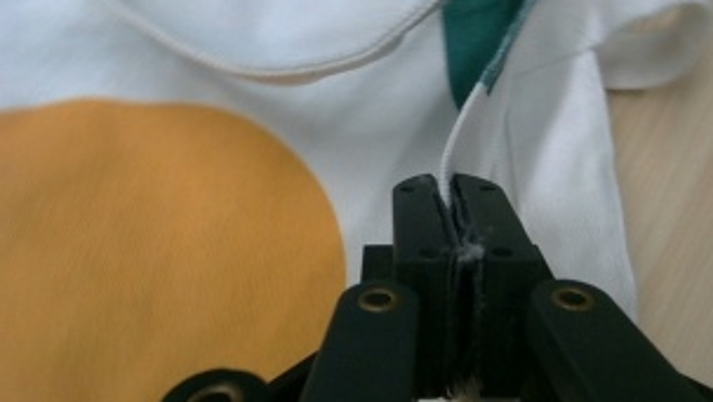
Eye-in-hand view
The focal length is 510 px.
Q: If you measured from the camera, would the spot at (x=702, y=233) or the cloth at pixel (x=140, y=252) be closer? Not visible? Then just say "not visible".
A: The spot at (x=702, y=233)
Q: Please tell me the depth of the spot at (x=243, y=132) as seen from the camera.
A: Approximately 17.1 centimetres
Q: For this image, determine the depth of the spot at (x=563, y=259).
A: Approximately 11.3 centimetres
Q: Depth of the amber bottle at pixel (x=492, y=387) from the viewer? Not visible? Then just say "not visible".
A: not visible
